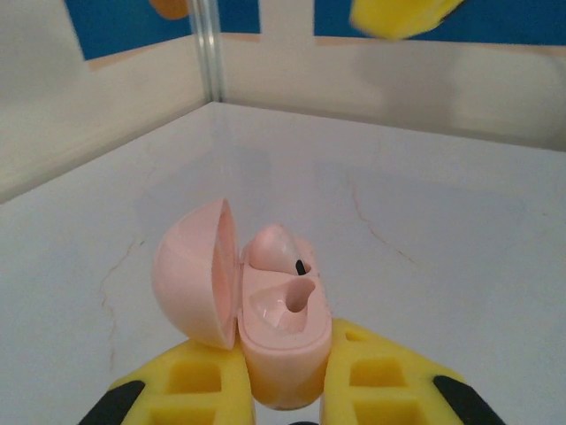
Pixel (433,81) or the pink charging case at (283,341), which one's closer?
For the pink charging case at (283,341) versus pixel (433,81), closer to the camera is the pink charging case at (283,341).

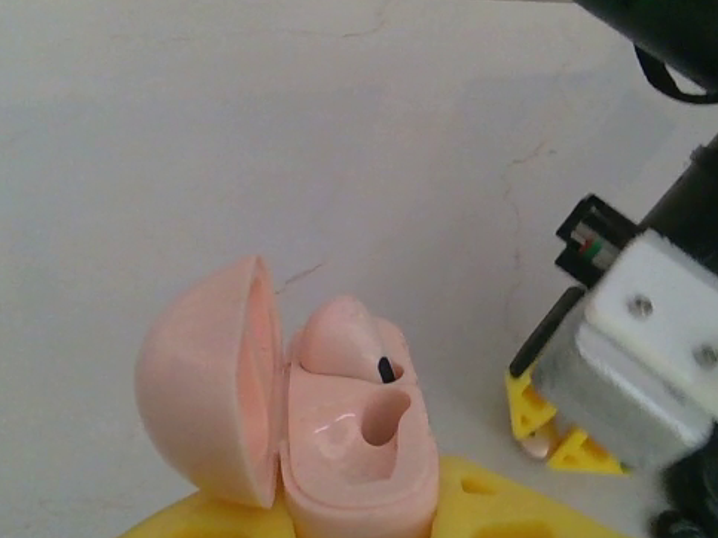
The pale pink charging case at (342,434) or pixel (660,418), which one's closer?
For pixel (660,418) versus the pale pink charging case at (342,434), closer to the camera is the pale pink charging case at (342,434).

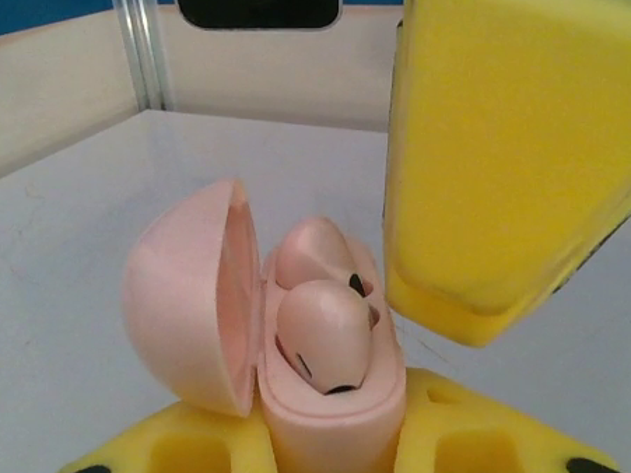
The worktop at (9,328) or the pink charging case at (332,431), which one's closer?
For the pink charging case at (332,431) versus the worktop at (9,328), closer to the camera is the pink charging case.

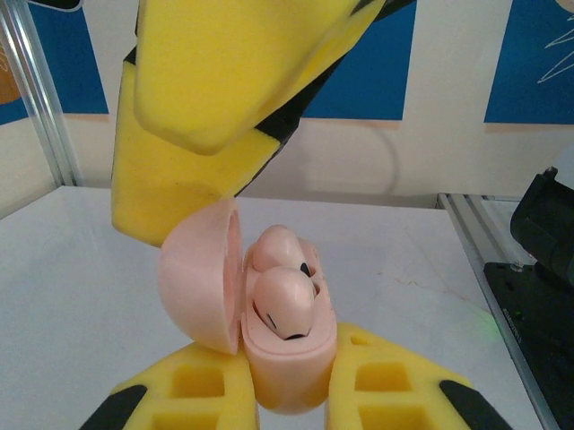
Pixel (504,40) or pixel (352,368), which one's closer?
For pixel (352,368) versus pixel (504,40), closer to the camera is pixel (352,368).

